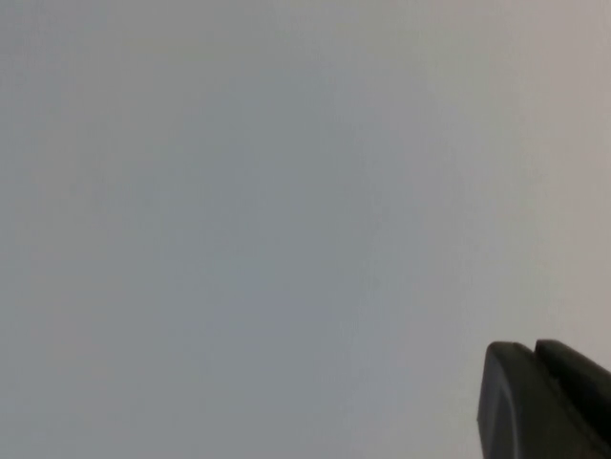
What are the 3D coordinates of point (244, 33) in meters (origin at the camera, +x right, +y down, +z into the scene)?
(-0.039, -0.138, 0.392)

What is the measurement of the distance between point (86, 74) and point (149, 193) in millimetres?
90

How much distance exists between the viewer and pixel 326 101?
397 millimetres

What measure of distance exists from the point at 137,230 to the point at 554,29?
1.046ft

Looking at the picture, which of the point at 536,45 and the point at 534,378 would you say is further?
the point at 536,45

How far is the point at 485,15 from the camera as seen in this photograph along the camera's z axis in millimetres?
396

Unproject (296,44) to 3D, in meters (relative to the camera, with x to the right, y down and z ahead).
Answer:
(-0.004, -0.131, 0.392)

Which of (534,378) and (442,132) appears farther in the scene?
(442,132)

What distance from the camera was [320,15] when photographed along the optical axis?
39.2 centimetres

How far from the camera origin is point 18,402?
0.407 m

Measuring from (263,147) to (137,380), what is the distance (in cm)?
18.5

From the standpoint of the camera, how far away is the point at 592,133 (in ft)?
1.332

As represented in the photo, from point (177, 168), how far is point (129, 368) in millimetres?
144

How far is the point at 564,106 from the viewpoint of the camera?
40.3cm

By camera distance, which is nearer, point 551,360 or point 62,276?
point 551,360

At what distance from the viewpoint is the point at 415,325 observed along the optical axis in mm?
413

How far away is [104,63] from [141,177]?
0.080m

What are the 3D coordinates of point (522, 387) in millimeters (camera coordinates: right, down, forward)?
(34, 23, 91)

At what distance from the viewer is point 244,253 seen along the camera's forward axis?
405 mm

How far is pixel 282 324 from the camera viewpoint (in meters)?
0.408

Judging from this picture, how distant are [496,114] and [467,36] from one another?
0.056 m
